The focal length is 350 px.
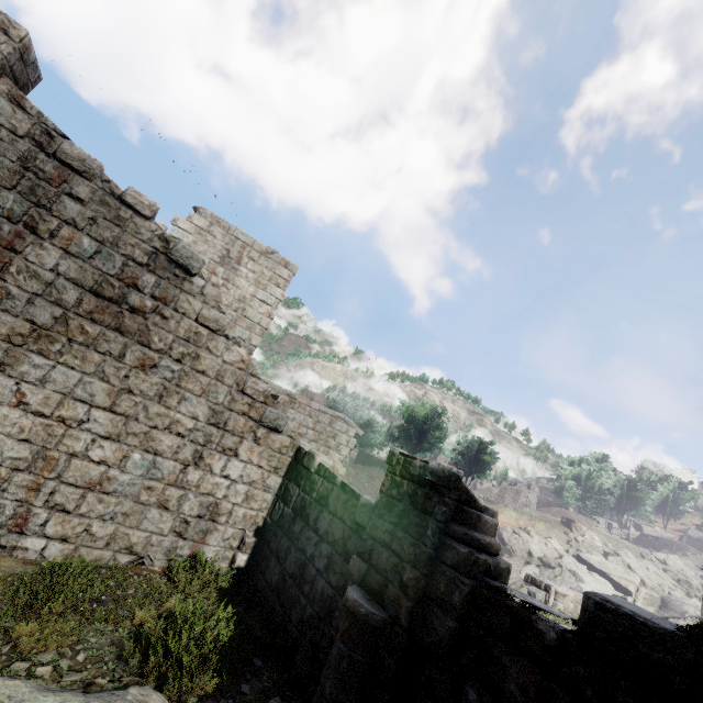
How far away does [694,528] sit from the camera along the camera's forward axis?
251 feet

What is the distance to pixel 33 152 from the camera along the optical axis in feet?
21.1

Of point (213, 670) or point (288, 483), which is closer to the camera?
point (213, 670)

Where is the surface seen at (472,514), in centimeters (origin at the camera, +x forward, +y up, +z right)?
(474, -220, 164)

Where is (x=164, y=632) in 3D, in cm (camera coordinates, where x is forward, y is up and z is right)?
(525, -419, -280)

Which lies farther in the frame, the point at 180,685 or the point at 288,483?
the point at 288,483

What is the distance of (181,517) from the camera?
7617 mm

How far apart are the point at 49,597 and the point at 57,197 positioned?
677cm

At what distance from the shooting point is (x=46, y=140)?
6.54 meters

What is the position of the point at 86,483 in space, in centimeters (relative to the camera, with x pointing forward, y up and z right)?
(668, -252, -504)

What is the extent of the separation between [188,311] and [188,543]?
16.7ft

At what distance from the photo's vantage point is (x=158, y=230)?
296 inches

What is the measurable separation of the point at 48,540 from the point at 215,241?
9.96 meters

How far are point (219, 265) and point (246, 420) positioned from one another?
6947 mm

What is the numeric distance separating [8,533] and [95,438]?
191cm

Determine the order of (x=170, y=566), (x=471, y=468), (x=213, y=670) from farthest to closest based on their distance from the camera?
(x=471, y=468)
(x=170, y=566)
(x=213, y=670)

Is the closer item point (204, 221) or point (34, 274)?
point (34, 274)

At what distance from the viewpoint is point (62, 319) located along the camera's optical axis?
6.55 metres

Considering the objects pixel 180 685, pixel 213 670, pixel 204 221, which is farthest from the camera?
pixel 204 221

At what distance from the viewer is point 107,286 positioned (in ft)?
22.8

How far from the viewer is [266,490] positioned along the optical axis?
28.6 ft

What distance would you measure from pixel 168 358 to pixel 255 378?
1971 mm

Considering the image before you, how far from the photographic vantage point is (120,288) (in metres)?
7.08
